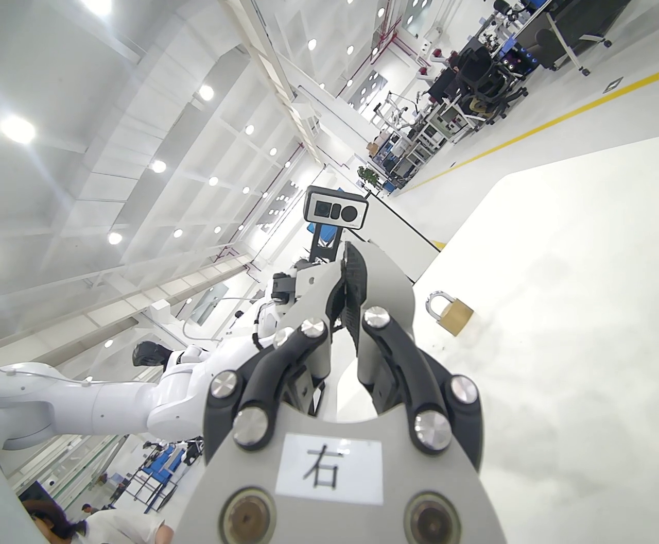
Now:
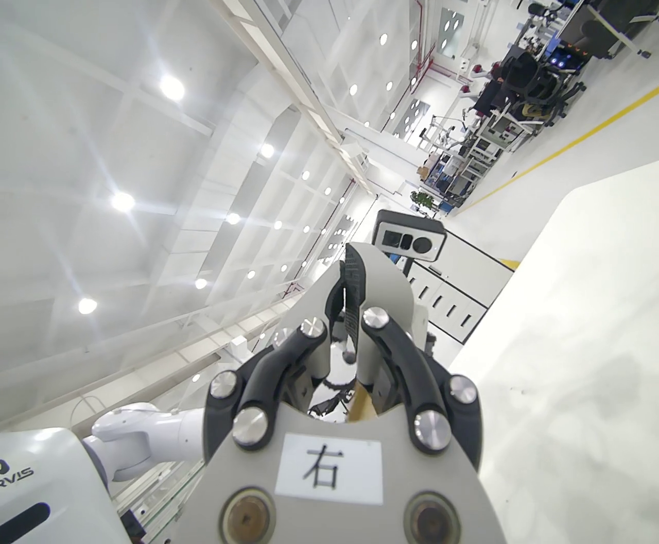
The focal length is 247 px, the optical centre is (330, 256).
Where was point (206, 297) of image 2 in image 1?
[122, 254]
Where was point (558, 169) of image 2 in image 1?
[489, 166]
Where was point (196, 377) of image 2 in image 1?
[109, 343]
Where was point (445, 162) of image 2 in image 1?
[394, 141]
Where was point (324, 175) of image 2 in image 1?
[271, 133]
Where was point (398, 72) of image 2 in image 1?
[361, 37]
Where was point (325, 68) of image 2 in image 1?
[284, 11]
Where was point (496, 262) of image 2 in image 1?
[427, 243]
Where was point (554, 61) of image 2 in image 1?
[505, 62]
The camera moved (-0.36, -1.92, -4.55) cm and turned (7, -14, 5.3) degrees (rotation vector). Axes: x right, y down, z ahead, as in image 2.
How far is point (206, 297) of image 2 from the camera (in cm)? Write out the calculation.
In image 1: (122, 254)
Lens distortion: too large to triangulate
Estimated depth ≈ 518.1 cm
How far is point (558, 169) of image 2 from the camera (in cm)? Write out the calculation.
In image 1: (489, 166)
Lens distortion: too large to triangulate
Estimated depth ≈ 231.0 cm
